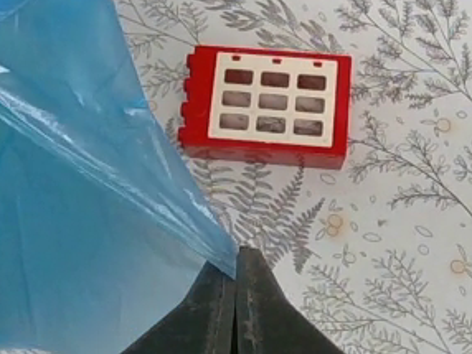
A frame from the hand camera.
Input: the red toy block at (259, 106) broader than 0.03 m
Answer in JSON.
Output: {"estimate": true}
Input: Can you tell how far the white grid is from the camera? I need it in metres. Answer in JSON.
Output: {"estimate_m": 0.382}
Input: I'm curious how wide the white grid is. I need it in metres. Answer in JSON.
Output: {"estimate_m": 0.071}
